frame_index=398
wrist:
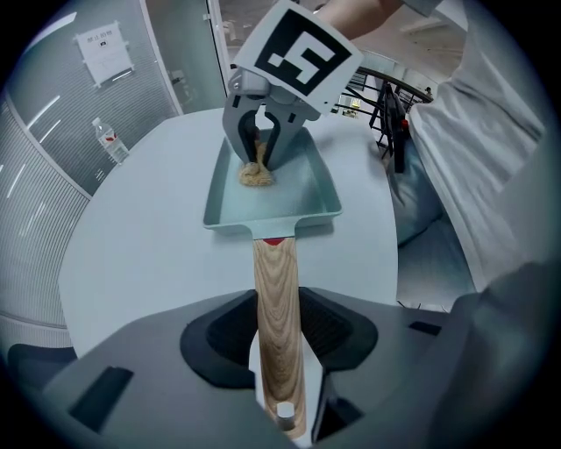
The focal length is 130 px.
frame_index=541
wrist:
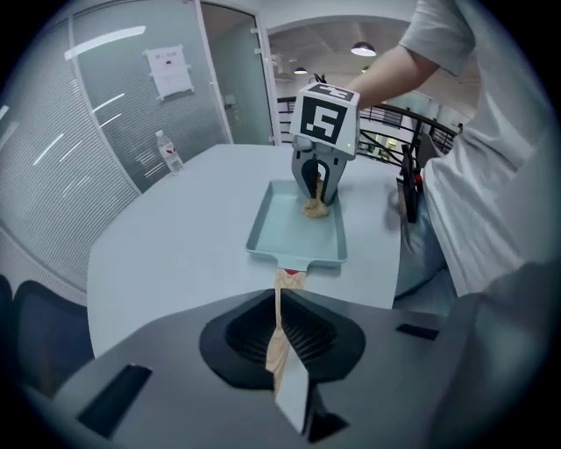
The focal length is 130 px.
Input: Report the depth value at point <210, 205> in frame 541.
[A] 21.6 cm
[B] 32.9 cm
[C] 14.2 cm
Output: B
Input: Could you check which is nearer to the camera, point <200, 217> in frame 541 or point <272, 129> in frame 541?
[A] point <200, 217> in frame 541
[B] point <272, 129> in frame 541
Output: A
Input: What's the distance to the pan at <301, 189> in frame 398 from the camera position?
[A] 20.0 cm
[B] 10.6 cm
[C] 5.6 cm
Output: A
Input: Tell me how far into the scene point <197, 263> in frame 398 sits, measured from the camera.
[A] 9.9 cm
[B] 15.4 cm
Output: B
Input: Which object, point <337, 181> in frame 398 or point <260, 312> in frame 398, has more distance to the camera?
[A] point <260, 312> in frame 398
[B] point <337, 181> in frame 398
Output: B
